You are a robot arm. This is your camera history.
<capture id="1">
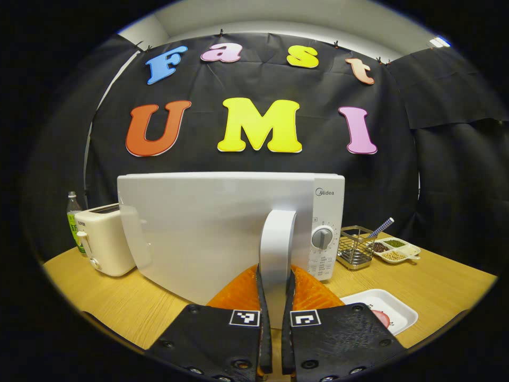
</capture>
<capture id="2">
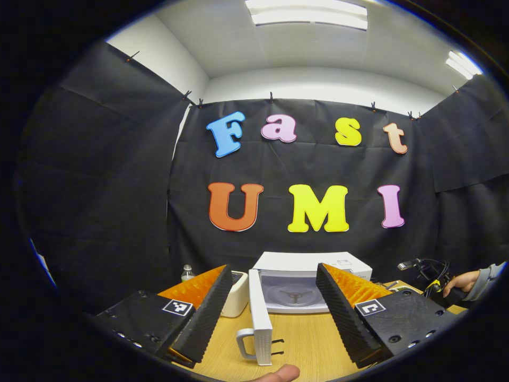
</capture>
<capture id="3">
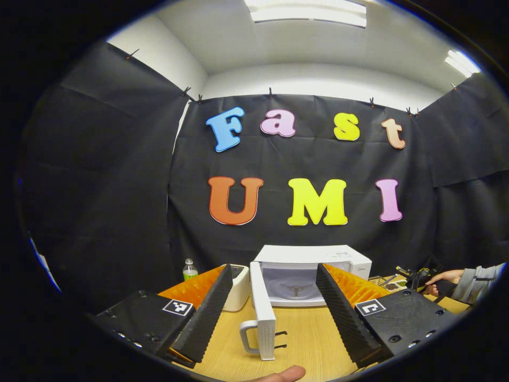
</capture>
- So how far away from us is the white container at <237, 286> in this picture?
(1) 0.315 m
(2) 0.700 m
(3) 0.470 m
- 3
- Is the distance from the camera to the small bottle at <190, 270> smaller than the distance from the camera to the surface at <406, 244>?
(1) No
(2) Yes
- 2
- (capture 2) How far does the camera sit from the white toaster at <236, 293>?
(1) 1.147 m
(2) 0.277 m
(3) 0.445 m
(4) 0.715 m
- 3
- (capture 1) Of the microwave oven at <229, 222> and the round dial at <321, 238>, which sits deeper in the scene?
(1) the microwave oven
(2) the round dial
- 2
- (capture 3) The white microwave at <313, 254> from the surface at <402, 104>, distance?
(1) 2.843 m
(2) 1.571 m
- 2
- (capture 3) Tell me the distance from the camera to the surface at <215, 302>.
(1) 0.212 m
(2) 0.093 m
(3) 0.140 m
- 2
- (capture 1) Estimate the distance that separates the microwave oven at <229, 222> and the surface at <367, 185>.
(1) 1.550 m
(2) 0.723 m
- 2
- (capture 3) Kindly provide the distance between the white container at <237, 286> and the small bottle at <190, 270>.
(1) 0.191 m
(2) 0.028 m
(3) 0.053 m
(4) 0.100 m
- 1
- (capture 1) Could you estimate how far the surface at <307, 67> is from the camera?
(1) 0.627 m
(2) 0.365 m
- 1
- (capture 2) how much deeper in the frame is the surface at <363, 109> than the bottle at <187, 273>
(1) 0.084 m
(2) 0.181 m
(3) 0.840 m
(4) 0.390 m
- 4
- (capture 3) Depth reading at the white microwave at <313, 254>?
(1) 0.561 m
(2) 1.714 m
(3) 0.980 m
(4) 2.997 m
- 1
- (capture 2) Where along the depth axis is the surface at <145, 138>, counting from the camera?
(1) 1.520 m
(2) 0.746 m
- 2
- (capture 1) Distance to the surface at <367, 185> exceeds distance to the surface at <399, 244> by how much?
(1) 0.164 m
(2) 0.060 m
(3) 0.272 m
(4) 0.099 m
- 3
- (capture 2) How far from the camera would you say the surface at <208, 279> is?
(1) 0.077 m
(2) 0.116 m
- 2
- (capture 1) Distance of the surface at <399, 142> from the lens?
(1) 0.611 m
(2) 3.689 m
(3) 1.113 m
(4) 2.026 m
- 1
